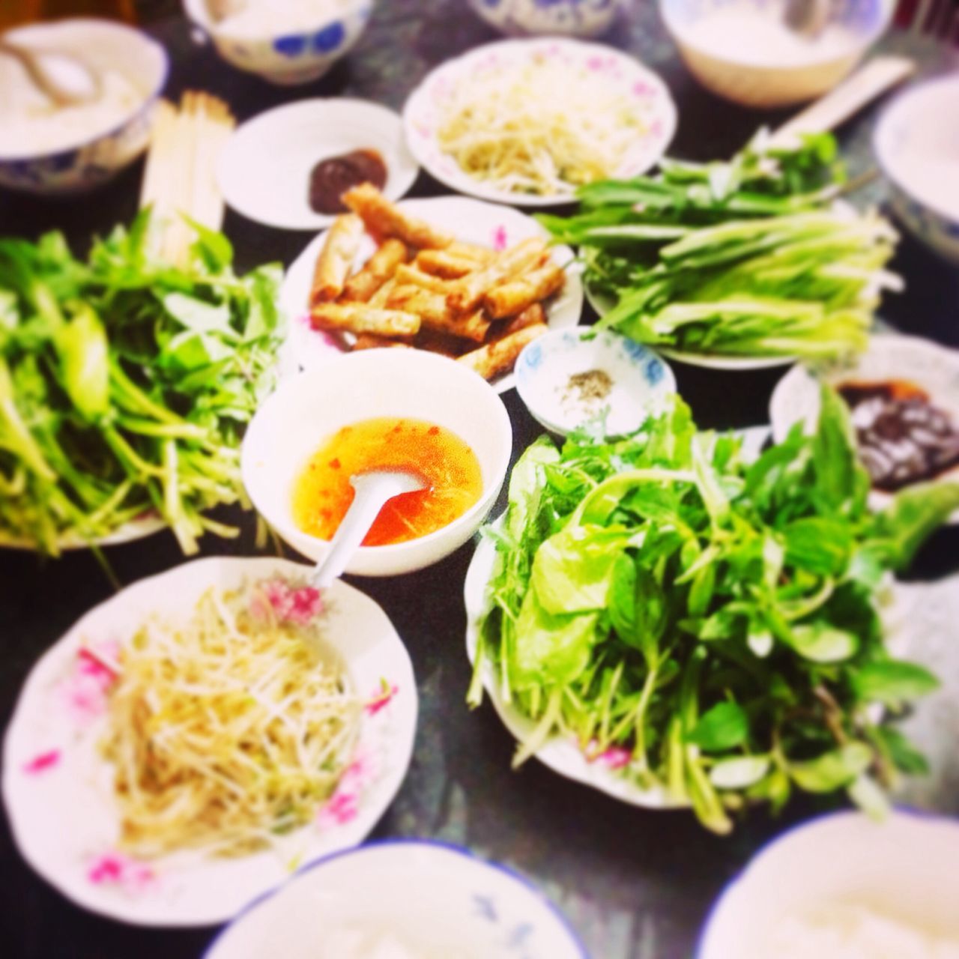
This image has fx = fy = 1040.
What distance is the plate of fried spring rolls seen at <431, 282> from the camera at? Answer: The depth is 26.5 in.
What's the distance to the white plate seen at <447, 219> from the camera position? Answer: 28.9 in or so.
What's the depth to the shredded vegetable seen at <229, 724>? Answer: Roughly 20.4 in from the viewpoint.
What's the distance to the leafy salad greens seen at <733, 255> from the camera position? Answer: I'd estimate 23.5 in.
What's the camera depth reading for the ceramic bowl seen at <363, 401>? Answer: About 24.5 in from the camera.
